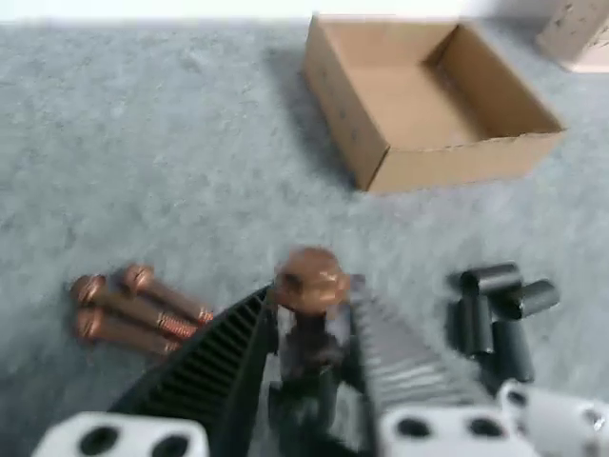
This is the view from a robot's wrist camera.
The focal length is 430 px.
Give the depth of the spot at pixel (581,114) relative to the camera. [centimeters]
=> 45.0 cm
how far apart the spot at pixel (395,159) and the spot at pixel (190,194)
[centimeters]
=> 14.1 cm
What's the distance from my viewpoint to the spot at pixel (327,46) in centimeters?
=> 34.4 cm
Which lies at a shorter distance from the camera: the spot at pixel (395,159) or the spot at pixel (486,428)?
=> The spot at pixel (486,428)
